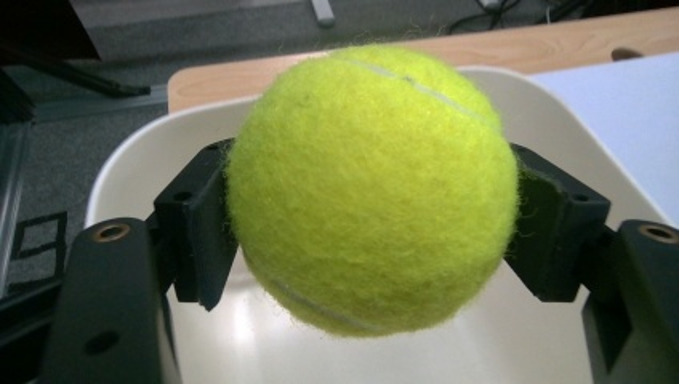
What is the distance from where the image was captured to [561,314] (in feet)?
0.584

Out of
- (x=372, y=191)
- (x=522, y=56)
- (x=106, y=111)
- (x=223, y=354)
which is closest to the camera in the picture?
(x=372, y=191)

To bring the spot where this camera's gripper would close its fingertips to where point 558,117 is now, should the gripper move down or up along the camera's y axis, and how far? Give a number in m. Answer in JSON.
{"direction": "up", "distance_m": 0.026}

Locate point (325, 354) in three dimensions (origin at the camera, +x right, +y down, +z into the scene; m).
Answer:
(-0.008, 0.102, 0.218)

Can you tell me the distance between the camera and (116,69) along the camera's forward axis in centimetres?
123.5

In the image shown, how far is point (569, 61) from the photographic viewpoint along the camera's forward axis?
42.4 centimetres

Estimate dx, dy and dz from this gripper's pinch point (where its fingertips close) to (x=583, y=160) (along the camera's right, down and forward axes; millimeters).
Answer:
(91, -8, 28)

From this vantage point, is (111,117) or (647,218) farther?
(111,117)

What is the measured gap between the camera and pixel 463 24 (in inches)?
59.74

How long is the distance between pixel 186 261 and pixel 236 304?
166mm

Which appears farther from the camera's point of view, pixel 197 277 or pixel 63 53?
pixel 63 53

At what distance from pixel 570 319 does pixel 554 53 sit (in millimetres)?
380

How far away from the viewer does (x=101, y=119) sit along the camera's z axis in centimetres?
114.2

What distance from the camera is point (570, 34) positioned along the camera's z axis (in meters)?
0.452

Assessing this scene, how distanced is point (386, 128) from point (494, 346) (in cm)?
20.3

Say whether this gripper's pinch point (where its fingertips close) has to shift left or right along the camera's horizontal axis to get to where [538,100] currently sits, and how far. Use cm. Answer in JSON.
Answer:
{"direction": "right", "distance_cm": 8.0}

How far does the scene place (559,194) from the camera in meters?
0.077

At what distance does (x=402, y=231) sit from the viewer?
0.066 meters

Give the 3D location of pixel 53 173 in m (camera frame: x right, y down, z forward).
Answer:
(-0.856, -0.055, 1.032)

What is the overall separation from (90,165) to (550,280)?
1262 mm

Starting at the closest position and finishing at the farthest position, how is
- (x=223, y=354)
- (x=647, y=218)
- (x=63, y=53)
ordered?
(x=647, y=218), (x=223, y=354), (x=63, y=53)

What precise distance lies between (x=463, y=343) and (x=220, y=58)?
133.4cm

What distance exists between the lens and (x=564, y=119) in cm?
14.0

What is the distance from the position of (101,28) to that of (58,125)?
0.471m

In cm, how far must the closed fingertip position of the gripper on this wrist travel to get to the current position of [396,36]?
149.4

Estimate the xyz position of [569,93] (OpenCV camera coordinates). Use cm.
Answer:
(24.3, -10.4, 36.3)

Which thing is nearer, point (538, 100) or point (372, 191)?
point (372, 191)
